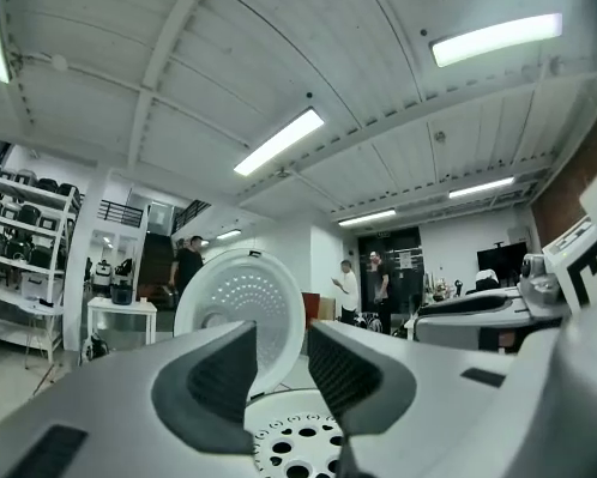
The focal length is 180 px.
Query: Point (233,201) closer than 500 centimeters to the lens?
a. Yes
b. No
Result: a
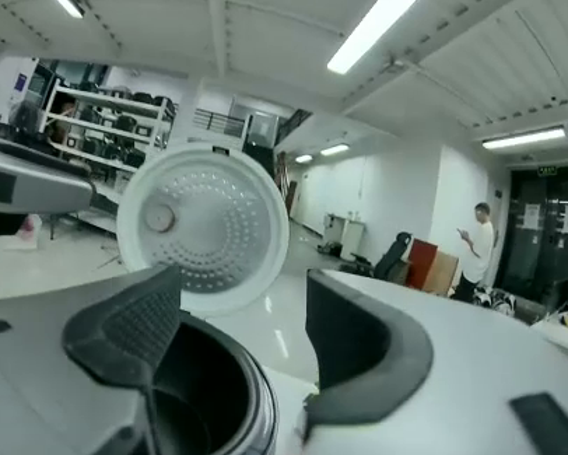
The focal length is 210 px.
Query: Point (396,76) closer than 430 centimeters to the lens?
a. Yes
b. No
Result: a
